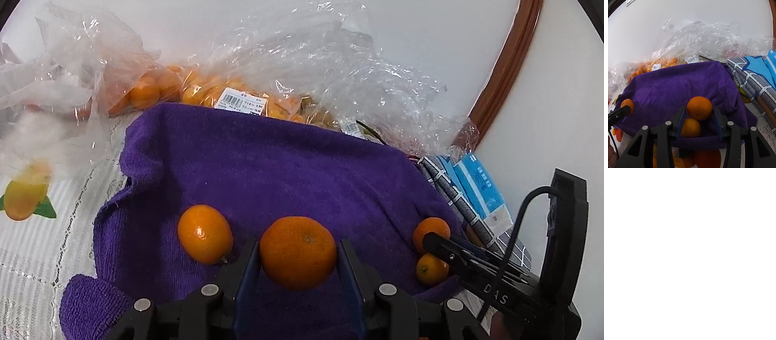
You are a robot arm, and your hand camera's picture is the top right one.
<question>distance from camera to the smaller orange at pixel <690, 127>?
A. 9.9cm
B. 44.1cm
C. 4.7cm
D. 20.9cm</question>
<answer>A. 9.9cm</answer>
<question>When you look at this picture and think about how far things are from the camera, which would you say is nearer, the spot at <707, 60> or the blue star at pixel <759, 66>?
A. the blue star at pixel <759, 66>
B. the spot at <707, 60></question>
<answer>A. the blue star at pixel <759, 66></answer>
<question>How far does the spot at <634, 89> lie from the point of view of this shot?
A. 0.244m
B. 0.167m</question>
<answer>A. 0.244m</answer>
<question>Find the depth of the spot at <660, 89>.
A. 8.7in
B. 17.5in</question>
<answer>A. 8.7in</answer>
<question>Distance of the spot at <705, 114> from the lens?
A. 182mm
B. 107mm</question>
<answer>B. 107mm</answer>
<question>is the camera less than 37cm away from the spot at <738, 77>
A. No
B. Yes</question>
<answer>B. Yes</answer>
